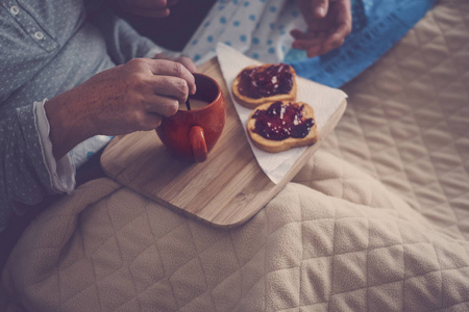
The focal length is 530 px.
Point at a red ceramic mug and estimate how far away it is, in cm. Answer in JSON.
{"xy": [196, 123], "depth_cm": 60.8}
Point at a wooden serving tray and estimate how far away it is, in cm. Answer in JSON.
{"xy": [203, 180], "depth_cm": 65.0}
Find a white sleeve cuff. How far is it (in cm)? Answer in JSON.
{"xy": [53, 166], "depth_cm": 61.1}
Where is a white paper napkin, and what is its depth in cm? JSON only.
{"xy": [304, 94], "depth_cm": 74.6}
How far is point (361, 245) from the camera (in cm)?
60.0
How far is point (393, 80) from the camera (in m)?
0.883
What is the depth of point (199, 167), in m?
0.663
